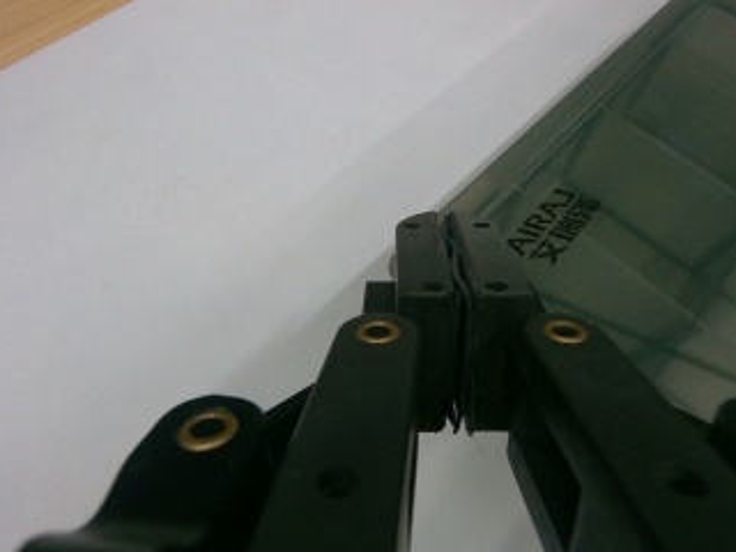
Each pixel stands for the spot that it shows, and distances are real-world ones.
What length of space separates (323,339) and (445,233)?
0.078m

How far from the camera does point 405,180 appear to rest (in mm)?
204

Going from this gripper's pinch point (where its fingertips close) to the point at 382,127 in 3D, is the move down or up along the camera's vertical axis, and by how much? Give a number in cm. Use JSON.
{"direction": "up", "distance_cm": 7.1}

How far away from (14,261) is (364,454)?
19.2cm

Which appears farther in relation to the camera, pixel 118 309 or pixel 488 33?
pixel 488 33

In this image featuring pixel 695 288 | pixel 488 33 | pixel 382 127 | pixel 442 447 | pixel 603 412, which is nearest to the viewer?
pixel 603 412

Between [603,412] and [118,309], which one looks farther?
[118,309]

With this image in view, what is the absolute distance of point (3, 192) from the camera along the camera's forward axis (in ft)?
0.682

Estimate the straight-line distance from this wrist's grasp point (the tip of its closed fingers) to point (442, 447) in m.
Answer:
0.067

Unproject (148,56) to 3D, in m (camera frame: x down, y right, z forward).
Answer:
(-0.103, -0.103, 0.241)

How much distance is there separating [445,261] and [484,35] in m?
0.194

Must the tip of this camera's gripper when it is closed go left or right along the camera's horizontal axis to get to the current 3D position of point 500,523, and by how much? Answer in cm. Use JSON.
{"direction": "right", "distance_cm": 2.1}

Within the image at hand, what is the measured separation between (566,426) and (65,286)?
185 millimetres

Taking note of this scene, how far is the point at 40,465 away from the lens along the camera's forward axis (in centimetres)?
16.0

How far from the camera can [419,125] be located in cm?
21.8

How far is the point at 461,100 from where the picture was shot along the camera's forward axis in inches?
8.81

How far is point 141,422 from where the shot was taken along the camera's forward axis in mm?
165

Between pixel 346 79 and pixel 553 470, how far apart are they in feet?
0.667

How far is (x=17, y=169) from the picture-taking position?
21.3 cm

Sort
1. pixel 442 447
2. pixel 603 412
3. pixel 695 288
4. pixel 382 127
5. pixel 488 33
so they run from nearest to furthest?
pixel 603 412, pixel 442 447, pixel 695 288, pixel 382 127, pixel 488 33

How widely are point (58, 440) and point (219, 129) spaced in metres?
0.132

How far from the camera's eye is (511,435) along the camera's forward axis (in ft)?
0.274

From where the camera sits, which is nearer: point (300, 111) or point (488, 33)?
point (300, 111)

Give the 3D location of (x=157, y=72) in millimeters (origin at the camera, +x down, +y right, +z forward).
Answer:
(-94, -96, 236)

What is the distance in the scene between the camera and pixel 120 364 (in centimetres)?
17.4

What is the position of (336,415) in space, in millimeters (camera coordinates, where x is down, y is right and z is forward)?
(17, -4, 61)

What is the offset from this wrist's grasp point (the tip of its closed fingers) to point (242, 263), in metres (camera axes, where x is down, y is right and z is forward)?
(-0.011, -0.065, 0.078)
